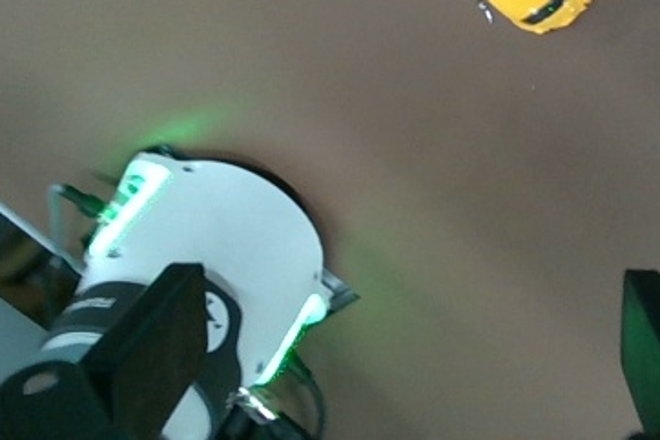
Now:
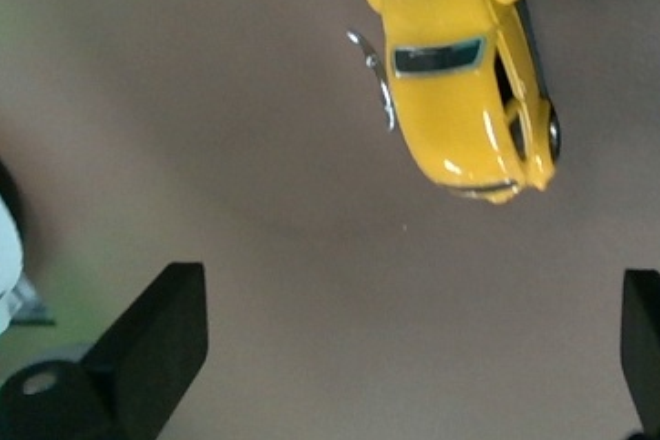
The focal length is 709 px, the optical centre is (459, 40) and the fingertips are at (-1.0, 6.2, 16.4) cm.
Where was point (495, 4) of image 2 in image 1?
out of view
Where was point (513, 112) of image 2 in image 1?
out of view
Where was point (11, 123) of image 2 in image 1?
[288, 152]
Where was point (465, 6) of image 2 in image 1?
out of view
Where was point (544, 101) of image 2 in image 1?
out of view
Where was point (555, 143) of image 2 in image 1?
out of view
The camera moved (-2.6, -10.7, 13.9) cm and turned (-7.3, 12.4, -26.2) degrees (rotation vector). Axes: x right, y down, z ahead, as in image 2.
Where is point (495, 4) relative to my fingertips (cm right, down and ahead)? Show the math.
Same point in image 1: out of view, so can't triangulate
Depth ~ 21.4 cm
Right of the camera = (x - centre x) * depth / focal length = (495 - 459) * 21.4 / 709 = 1.1 cm
Down from the camera = (y - centre y) * depth / focal length = (4 - 40) * 21.4 / 709 = -1.1 cm
Offset = (right, down, depth) - fingertips = (1.1, -1.1, 21.4) - (-1.0, 6.2, 16.4) = (2.1, -7.3, 5.0) cm
Between the fingers? no
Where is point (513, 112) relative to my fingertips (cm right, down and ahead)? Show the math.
Same point in image 1: out of view, so can't triangulate
Depth ~ 22.0 cm
Right of the camera = (x - centre x) * depth / focal length = (513 - 459) * 22.0 / 709 = 1.7 cm
Down from the camera = (y - centre y) * depth / focal length = (112 - 40) * 22.0 / 709 = 2.2 cm
Offset = (right, down, depth) - fingertips = (1.7, 2.2, 22.0) - (-1.0, 6.2, 16.4) = (2.7, -4.0, 5.6) cm
Between the fingers? no
